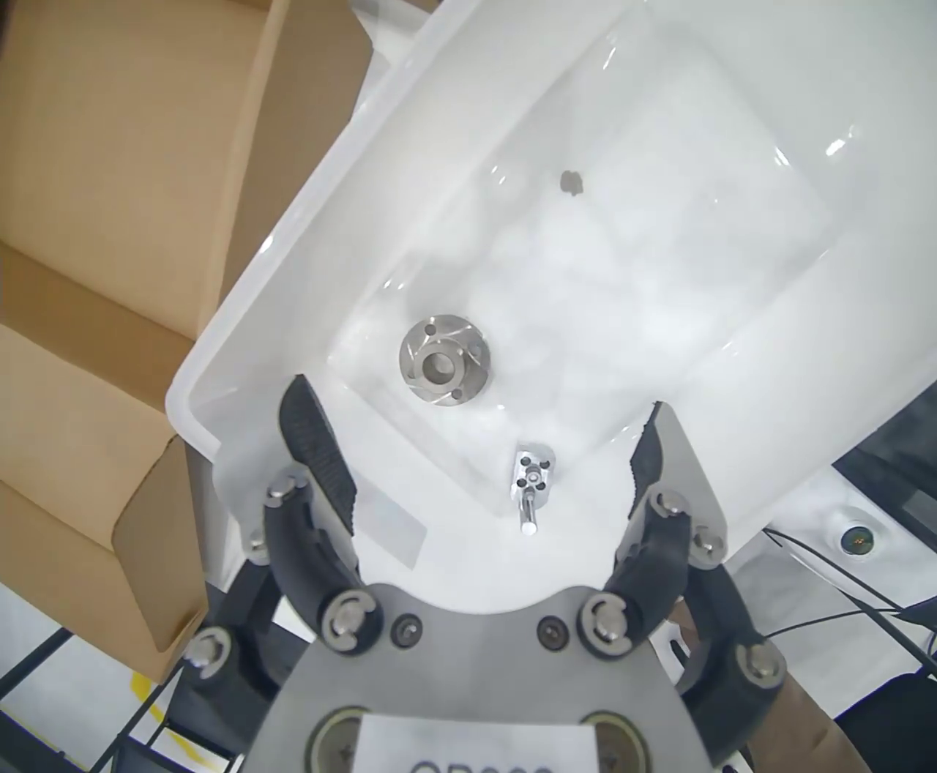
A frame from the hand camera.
4 cm wide hole, the pin located at (531, 485) pass or not
Reply YES or NO.

YES

In this image, which is closer: the round metal flange located at (443, 360) or the white tray located at (242, 294)? Reply in plain English.

When the round metal flange located at (443, 360) and the white tray located at (242, 294) are compared by distance to the camera, the closer is the white tray.

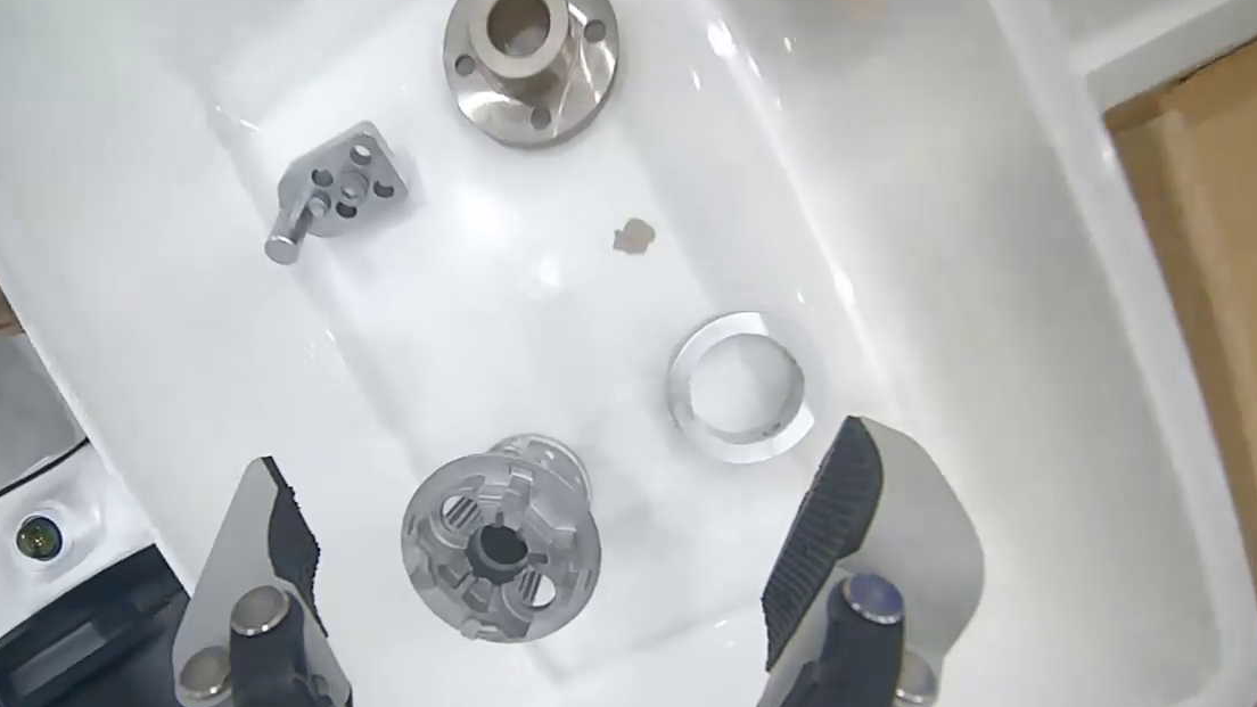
3 cm wide hole, the spoked wheel located at (498, 553) pass or not
Reply YES or NO.

NO

In this image, which is closer: the pinned bracket located at (344, 181) or the spoked wheel located at (498, 553)? Reply in plain English.

When the pinned bracket located at (344, 181) and the spoked wheel located at (498, 553) are compared by distance to the camera, the closer is the spoked wheel.

